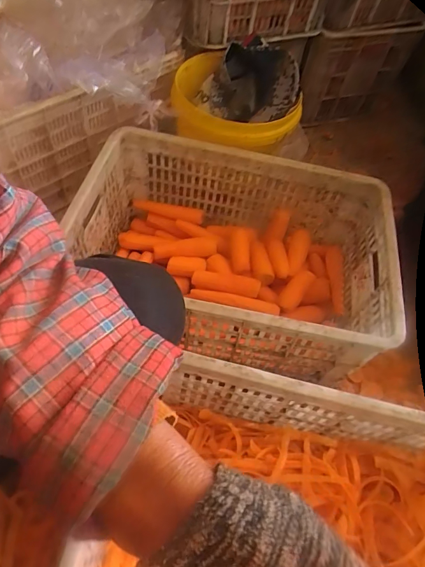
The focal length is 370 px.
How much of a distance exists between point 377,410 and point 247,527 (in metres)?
0.348

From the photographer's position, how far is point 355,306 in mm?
662

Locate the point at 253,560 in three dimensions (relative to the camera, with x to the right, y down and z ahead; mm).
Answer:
(18, 121, 164)

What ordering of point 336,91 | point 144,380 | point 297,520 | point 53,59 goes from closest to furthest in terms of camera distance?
point 297,520 → point 144,380 → point 53,59 → point 336,91

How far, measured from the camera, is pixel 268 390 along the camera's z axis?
1.533ft

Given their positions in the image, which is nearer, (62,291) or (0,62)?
(62,291)

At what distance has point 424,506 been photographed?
49.5cm

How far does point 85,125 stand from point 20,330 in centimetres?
66.8

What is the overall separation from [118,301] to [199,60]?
68.0cm

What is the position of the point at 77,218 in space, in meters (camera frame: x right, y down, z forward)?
(-0.204, -0.098, 0.565)

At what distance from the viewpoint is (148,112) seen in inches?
28.21

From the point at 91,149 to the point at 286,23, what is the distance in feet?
1.618

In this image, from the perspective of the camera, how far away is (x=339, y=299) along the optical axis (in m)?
0.721

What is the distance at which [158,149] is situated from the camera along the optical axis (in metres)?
0.672

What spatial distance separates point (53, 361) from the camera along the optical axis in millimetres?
195

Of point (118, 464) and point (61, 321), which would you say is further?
point (61, 321)

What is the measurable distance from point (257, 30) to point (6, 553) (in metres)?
1.010

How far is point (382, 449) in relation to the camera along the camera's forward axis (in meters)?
0.544

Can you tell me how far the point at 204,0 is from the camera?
68.8cm

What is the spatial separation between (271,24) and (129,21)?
29.1 centimetres

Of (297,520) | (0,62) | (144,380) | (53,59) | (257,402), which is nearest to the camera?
(297,520)

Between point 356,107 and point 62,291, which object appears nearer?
point 62,291

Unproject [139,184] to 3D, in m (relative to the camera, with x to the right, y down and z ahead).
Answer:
(-0.146, -0.199, 0.749)
